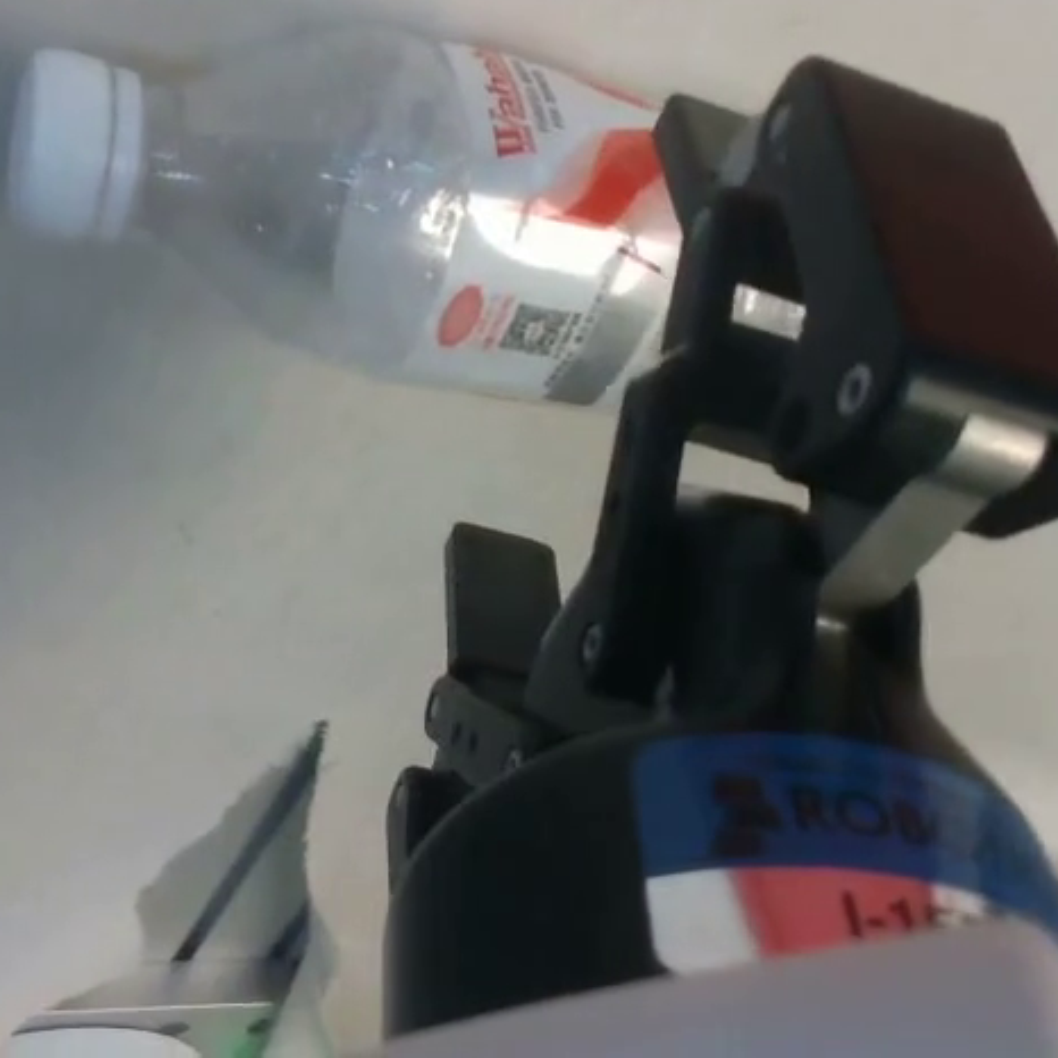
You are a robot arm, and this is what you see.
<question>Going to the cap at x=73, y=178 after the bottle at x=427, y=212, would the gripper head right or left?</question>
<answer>left</answer>
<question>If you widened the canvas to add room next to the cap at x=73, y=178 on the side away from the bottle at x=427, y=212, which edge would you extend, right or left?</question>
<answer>left</answer>
